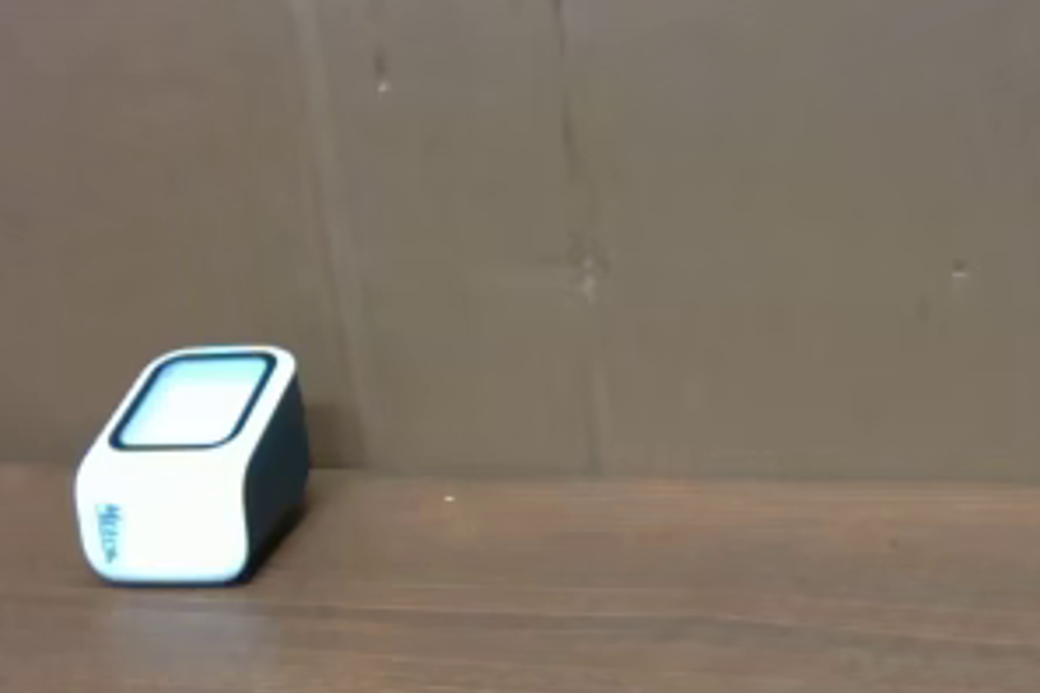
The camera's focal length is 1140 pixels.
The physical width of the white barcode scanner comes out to 4.4 inches.
